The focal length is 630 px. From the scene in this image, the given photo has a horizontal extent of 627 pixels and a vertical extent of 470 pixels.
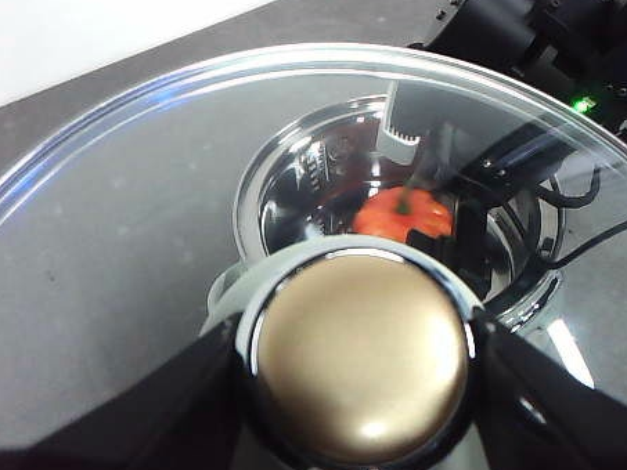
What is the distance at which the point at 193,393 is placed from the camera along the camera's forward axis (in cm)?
9.6

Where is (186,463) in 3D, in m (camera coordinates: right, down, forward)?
(-0.018, 0.033, 0.095)

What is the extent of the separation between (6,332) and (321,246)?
19.70 inches

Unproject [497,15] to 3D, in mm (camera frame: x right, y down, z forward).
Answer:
(97, -116, 321)

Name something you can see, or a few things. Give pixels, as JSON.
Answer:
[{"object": "lid", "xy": [112, 259]}, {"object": "pumpkin", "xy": [406, 210]}]

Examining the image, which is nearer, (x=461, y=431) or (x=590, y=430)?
(x=590, y=430)

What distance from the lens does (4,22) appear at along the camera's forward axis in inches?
28.42

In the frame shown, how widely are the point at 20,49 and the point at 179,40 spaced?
19.6cm

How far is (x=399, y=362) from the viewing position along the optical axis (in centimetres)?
10.8

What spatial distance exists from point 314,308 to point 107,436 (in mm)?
40

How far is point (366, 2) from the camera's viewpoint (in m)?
0.863

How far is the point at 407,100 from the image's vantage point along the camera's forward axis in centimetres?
26.1

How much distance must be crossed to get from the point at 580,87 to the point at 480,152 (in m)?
0.103

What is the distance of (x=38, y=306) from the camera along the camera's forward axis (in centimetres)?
54.3

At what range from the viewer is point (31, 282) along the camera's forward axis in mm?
548

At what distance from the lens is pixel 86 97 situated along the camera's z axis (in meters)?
0.796

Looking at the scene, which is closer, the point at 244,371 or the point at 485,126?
the point at 244,371

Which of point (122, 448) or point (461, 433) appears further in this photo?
point (461, 433)
